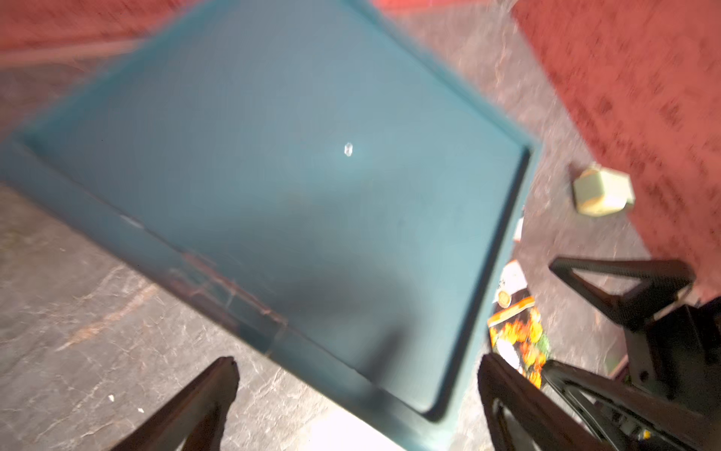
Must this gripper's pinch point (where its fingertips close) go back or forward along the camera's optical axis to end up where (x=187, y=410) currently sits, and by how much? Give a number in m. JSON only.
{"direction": "back", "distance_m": 0.028}

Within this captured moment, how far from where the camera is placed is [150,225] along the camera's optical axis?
10.7 centimetres

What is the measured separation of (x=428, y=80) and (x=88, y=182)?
0.628 feet

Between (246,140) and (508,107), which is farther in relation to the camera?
(508,107)

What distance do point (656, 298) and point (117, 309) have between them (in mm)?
491

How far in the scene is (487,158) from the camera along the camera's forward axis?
168 mm

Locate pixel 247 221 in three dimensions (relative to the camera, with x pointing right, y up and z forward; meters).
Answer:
(-0.052, 0.001, 0.118)

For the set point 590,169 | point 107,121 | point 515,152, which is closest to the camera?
point 107,121

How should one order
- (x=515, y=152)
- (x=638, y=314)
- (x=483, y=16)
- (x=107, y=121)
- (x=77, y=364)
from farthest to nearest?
1. (x=483, y=16)
2. (x=77, y=364)
3. (x=638, y=314)
4. (x=515, y=152)
5. (x=107, y=121)

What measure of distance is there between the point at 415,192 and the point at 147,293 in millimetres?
305

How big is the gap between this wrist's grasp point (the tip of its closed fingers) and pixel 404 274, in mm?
51

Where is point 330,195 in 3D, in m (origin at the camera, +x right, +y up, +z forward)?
(-0.015, 0.014, 0.133)

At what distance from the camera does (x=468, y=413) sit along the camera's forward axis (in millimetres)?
337

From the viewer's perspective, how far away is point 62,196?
99mm

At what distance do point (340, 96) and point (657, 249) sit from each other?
2.730 ft

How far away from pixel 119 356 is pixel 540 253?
0.599 metres

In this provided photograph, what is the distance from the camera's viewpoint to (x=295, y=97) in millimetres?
143

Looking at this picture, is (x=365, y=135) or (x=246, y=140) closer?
(x=246, y=140)

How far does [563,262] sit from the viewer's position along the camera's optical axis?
0.729ft

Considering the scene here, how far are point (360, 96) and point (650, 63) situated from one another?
0.709 m

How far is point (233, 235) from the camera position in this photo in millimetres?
116

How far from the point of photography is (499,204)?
0.159 meters

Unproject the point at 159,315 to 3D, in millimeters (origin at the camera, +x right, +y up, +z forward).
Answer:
(-215, -92, 272)

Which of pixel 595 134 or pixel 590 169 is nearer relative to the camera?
pixel 590 169

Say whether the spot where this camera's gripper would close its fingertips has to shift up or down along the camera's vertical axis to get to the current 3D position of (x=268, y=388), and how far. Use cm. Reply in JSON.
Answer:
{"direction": "down", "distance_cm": 12.2}

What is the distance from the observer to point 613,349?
44.2 cm

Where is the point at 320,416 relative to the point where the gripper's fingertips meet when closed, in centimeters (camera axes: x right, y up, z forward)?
(-4.3, -15.6, 19.5)
